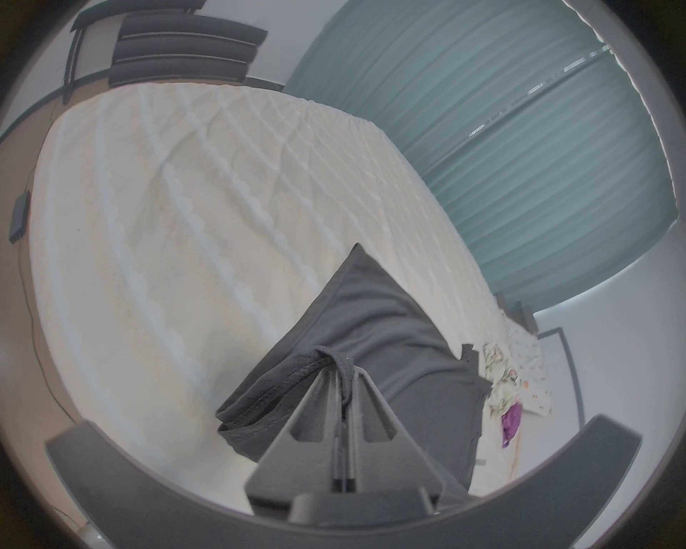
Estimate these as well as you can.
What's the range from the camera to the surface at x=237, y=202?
It's roughly 0.20 metres from the lens.

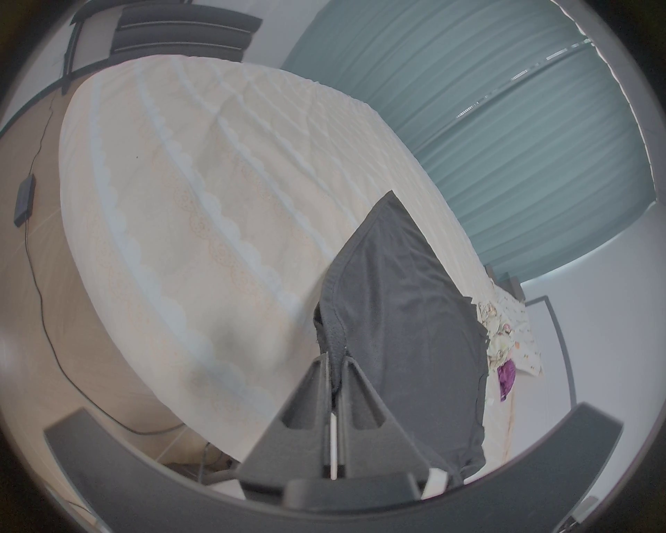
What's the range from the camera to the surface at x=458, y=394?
It's roughly 0.27 metres from the lens.

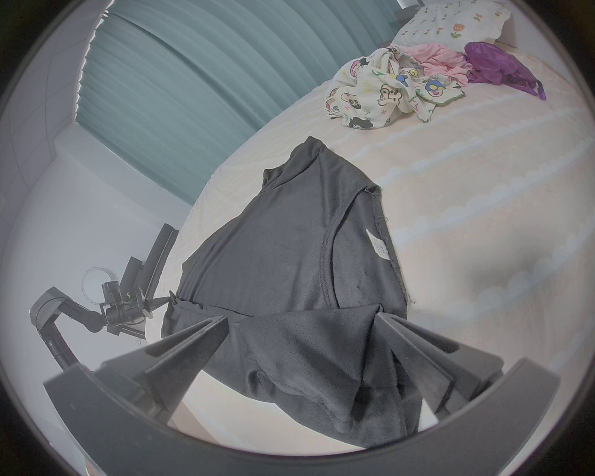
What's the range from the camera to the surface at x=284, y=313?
It's roughly 0.16 metres from the lens.

